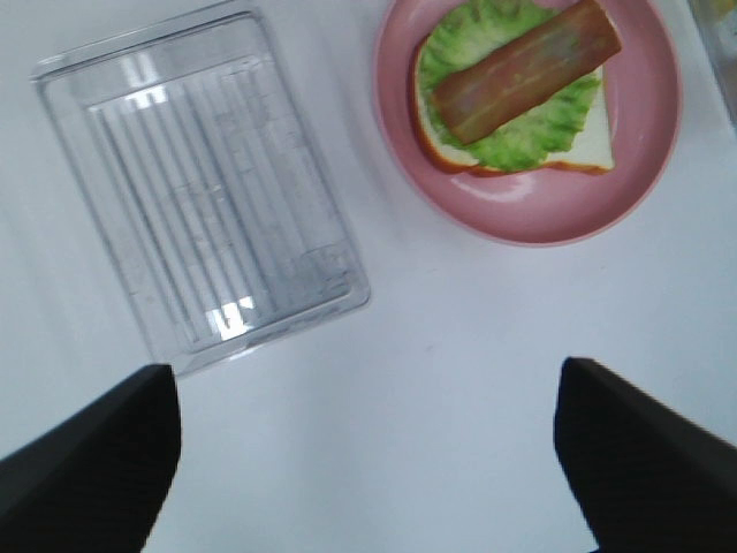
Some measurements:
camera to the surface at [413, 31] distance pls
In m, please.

~0.381m.

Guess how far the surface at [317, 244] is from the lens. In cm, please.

~38.3cm.

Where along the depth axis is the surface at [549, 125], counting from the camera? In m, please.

~0.375m.

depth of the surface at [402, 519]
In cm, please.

~38.6cm.

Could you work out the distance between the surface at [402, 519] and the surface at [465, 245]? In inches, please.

~7.5in.

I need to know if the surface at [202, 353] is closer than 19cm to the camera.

No.

